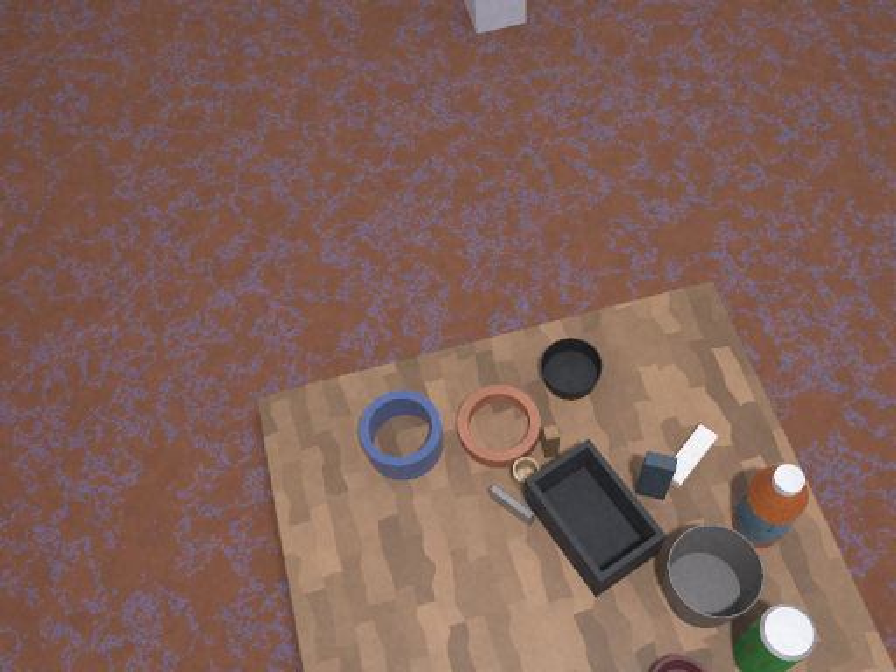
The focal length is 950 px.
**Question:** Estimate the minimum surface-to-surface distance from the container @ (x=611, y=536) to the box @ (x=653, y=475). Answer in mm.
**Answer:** 23 mm

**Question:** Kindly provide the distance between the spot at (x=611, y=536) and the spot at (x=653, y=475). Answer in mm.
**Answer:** 93 mm

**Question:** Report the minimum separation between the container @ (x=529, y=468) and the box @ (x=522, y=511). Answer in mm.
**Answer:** 20 mm

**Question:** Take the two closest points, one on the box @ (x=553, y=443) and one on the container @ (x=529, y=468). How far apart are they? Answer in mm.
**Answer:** 19 mm

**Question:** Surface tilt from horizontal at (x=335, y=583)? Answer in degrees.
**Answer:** 0 degrees

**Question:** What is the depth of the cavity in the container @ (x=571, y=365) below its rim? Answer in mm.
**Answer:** 25 mm

